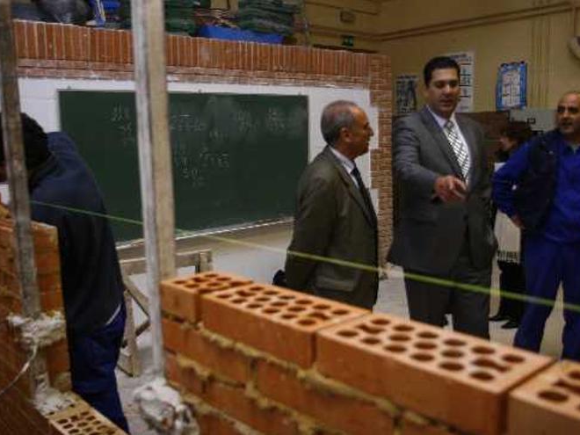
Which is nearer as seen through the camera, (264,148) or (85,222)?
(85,222)

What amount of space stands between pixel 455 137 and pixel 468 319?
883 mm

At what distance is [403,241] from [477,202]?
15.7 inches

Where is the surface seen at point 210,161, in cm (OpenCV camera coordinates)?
(-69, -49, 502)

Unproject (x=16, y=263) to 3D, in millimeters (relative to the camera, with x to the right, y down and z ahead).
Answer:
(-970, 162, 2067)

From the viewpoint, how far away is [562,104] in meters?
3.10

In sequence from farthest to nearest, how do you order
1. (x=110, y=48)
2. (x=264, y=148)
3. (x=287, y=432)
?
(x=264, y=148)
(x=110, y=48)
(x=287, y=432)

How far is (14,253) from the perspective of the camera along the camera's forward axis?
6.92 ft

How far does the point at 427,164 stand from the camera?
9.03 ft

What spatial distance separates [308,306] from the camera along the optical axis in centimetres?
132

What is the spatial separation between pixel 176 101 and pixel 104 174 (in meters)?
0.82

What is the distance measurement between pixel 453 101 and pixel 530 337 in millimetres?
1529

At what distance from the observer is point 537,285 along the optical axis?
3243 mm

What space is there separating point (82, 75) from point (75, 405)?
2775 millimetres

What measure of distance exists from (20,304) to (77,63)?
2529 millimetres

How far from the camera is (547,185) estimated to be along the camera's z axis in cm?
315

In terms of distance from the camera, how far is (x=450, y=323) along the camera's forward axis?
15.5 feet

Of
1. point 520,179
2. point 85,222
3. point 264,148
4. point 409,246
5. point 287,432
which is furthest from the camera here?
point 264,148

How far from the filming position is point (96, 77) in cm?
429

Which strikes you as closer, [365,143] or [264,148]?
[365,143]

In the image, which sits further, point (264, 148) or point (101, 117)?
point (264, 148)

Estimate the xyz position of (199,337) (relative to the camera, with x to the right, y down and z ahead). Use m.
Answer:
(-0.22, 0.29, 1.41)

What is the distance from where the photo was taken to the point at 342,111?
2.59 m
